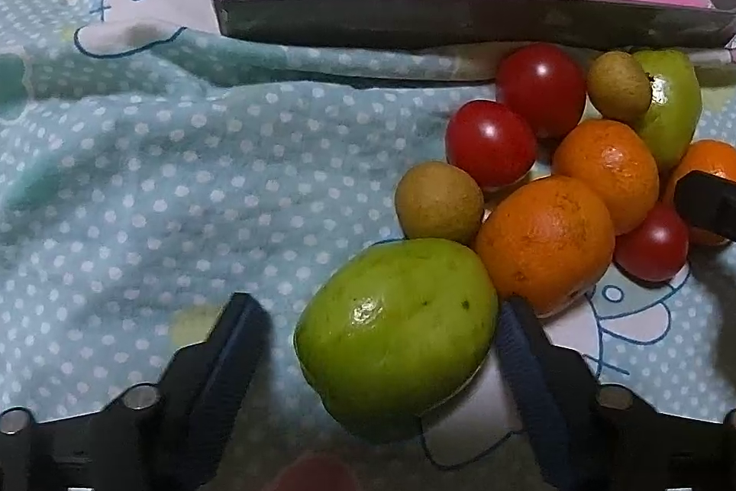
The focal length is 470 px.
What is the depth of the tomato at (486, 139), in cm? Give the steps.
Physical span ≈ 2.7 cm
Opposite edges: (454, 115), (527, 171)
Span in pixels = sqrt((527 - 454)^2 + (171 - 115)^2) = 92 px
Distance from the camera = focal length * physical span / span in pixels = 470 * 2.7 / 92 = 13.8 cm
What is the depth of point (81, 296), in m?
0.100
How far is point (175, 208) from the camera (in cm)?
11.0
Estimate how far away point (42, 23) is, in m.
0.148
